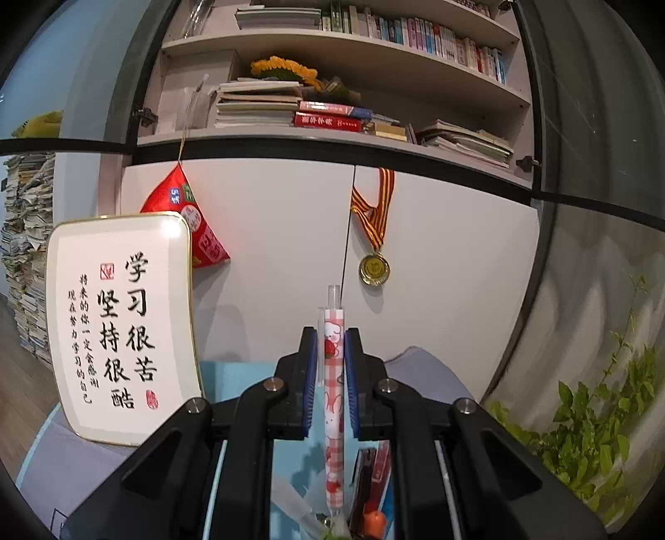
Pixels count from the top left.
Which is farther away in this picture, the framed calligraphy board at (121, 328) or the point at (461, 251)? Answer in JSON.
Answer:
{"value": "point at (461, 251)"}
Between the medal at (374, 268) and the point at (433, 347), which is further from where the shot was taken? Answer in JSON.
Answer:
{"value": "point at (433, 347)"}
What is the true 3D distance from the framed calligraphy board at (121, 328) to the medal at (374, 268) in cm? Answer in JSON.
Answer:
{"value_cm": 43.4}
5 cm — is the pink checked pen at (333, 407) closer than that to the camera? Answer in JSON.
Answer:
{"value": false}
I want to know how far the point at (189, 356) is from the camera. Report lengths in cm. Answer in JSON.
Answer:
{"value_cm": 20.4}
